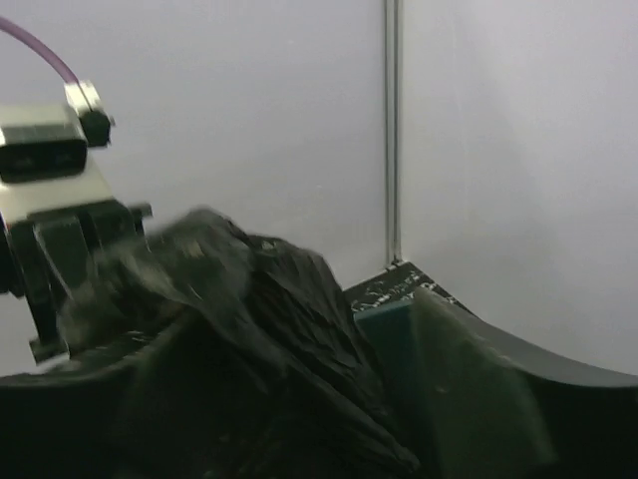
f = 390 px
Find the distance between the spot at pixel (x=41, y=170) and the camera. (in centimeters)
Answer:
approx. 21.4 cm
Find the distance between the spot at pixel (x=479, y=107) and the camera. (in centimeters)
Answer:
approx. 67.1 cm
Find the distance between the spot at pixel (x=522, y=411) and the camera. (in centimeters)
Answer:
approx. 6.8 cm
